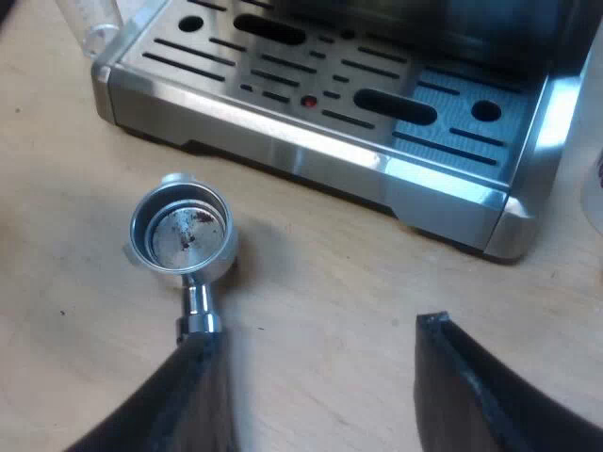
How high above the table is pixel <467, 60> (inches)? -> Roughly 2 inches
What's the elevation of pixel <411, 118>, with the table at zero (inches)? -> Roughly 2 inches
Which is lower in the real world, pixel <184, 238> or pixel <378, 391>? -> Pixel <378, 391>
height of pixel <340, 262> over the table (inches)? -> Roughly 0 inches
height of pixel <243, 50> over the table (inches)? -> Roughly 2 inches
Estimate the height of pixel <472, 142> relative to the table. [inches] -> Roughly 2 inches
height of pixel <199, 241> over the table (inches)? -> Roughly 2 inches
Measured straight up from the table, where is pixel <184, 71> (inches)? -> Roughly 2 inches
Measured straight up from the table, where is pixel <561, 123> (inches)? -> Roughly 2 inches
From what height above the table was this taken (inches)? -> Roughly 14 inches
